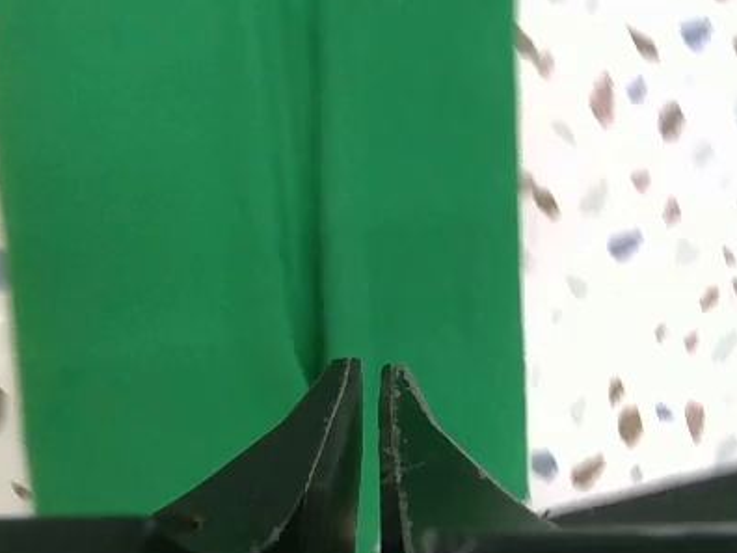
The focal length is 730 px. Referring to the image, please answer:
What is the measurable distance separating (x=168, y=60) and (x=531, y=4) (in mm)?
146

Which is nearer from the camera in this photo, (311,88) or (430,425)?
(430,425)

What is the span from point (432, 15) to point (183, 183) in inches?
4.44

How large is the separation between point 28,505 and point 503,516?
0.23 meters

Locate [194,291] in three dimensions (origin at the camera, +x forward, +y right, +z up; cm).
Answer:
(26.3, -6.2, -0.5)

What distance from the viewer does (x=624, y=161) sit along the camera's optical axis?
1.046 feet

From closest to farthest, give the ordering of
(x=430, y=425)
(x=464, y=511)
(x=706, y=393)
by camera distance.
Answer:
1. (x=464, y=511)
2. (x=430, y=425)
3. (x=706, y=393)

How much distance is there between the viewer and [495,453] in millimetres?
315

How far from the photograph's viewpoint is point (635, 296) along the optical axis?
0.33 metres

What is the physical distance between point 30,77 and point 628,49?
23.7 centimetres

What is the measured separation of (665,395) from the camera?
349 mm

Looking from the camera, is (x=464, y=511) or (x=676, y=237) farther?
(x=676, y=237)

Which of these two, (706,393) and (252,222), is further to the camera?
(706,393)

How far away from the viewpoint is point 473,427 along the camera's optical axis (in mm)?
308

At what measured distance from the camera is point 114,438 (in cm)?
26.2

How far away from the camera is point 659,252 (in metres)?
0.33

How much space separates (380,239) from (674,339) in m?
0.17

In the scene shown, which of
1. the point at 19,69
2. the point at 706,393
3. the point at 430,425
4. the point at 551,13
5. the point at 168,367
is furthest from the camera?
the point at 706,393

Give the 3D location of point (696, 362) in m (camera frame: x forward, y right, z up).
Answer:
(0.353, 0.164, -0.043)

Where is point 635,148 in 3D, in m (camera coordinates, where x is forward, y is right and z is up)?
(0.320, 0.121, 0.058)

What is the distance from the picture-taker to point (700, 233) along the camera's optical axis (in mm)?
340

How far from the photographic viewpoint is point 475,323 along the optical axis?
30.0 centimetres

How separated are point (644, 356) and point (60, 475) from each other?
0.26 metres
